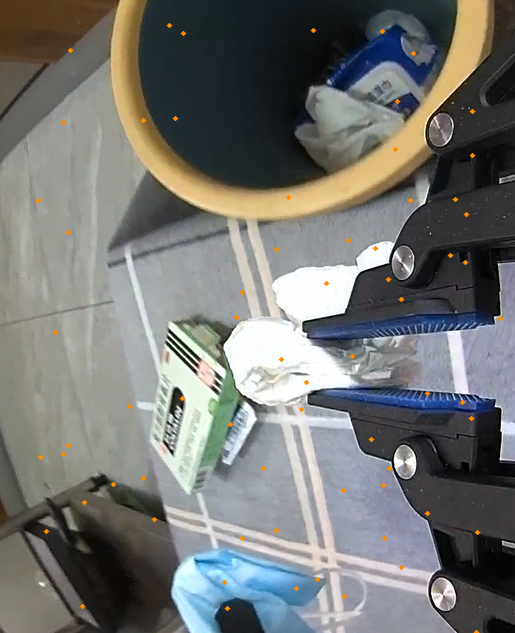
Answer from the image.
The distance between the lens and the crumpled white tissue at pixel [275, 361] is 13.1 cm.
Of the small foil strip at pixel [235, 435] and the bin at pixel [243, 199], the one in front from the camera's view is the bin.
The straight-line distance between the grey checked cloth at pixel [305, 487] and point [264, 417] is 6.1 cm.
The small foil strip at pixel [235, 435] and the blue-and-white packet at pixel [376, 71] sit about 32.3 cm from each other.
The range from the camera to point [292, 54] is 37.6 cm.
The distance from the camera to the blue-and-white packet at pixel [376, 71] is 32.2 cm.
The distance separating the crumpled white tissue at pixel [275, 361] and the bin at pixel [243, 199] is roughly 13.3 cm.
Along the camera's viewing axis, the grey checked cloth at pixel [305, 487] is 30.0 cm out.
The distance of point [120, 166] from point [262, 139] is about 43.2 cm.
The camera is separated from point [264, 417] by 31.0 cm.
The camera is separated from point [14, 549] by 119.7 cm.
